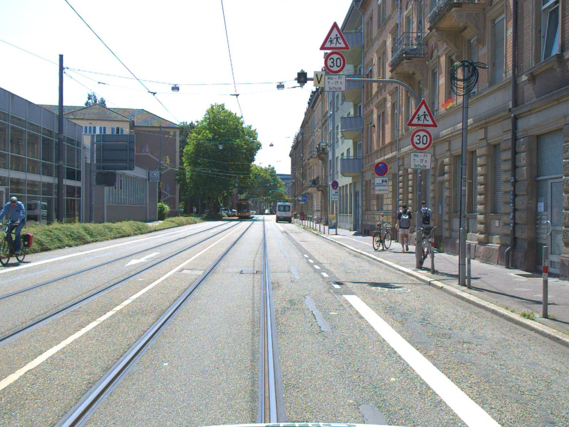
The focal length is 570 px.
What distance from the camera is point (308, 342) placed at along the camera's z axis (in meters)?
6.90

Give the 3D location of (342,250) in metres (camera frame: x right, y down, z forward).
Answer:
(2.41, 1.46, 23.96)

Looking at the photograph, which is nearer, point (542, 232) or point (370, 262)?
point (542, 232)

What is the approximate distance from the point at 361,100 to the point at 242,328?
36.2m

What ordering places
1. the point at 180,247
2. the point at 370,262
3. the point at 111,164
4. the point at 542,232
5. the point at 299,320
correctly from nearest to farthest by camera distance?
the point at 299,320 → the point at 542,232 → the point at 370,262 → the point at 180,247 → the point at 111,164

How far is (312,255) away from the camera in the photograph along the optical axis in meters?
20.6

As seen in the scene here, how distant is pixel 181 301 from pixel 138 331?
2.53m

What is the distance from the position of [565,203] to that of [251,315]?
8170 millimetres

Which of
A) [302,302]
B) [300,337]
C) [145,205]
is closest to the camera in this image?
[300,337]

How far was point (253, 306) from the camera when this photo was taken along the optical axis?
9.45 metres

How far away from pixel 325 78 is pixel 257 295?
7.16 m

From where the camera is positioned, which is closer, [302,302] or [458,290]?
[302,302]

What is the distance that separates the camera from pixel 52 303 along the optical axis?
939 cm

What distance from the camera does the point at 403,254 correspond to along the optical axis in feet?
67.4

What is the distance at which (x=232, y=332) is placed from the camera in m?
7.34

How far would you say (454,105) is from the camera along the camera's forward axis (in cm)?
2060

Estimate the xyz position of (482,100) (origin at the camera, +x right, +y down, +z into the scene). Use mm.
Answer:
(6199, -3357, 17993)

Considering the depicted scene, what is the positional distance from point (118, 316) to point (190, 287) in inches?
142

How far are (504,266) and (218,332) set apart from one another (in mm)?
11031

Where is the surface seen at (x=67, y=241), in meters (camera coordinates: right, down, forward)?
(-8.85, 1.08, 23.35)

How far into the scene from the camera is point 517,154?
15.5 m

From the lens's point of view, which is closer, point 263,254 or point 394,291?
point 394,291

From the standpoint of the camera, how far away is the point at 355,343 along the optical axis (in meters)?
6.95
